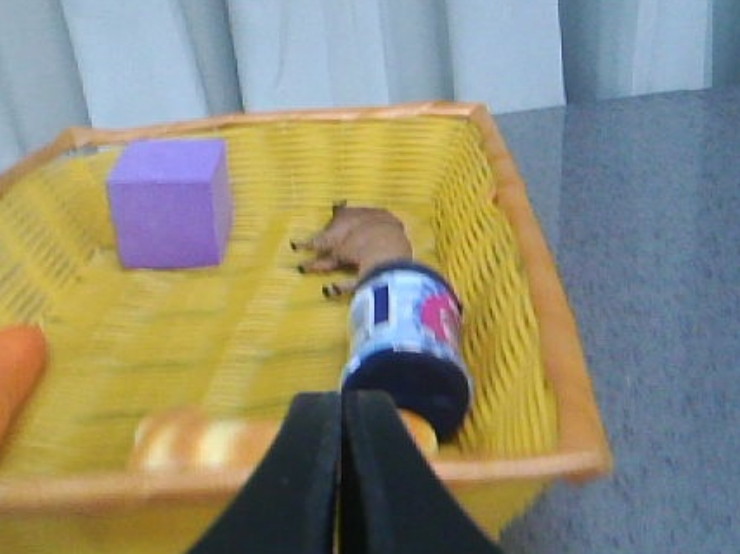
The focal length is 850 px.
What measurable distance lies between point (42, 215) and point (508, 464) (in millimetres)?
368

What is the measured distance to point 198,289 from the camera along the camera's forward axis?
1.559ft

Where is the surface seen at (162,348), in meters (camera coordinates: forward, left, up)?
(0.419, 0.103, -0.035)

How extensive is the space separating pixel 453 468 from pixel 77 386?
235mm

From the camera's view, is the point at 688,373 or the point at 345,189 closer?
the point at 688,373

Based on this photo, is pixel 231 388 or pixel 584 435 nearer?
pixel 584 435

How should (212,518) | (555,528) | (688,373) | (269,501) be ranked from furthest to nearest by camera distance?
(688,373), (555,528), (212,518), (269,501)

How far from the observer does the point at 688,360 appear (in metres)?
0.378

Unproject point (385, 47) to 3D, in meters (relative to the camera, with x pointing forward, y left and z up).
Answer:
(0.705, -0.013, 0.191)

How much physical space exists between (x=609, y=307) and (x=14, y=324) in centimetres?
28.7

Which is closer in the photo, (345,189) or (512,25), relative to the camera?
(345,189)

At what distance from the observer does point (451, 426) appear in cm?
31.4

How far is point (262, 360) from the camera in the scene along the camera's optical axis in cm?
40.1

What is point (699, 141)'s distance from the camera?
0.628m

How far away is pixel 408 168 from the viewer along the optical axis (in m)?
0.563

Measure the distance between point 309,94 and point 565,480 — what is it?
1.803 feet

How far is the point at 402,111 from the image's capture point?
56.3 centimetres

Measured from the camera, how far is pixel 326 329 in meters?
0.418

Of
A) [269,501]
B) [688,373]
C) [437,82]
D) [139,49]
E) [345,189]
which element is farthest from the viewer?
[437,82]

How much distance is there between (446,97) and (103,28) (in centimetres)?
29.5

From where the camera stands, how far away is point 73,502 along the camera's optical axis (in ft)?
0.698

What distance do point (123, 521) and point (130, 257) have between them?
289mm

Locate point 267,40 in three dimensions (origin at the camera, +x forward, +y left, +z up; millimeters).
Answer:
(694, 84, 195)
